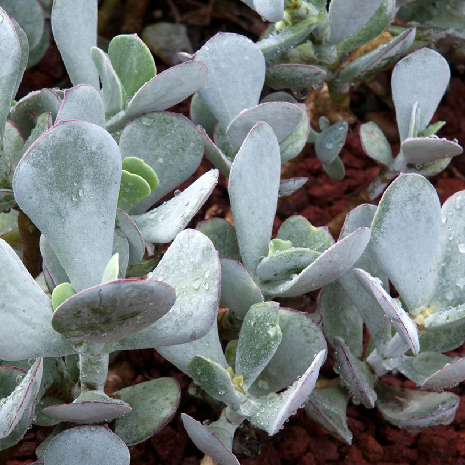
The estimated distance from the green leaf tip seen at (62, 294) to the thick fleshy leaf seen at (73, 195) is 5.4 cm.
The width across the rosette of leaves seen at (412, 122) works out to 7.6 cm.
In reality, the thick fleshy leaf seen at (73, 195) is 5.4 cm wide.
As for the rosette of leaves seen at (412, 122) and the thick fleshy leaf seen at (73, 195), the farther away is the rosette of leaves.
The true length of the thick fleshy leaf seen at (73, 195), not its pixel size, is 9.0 cm.
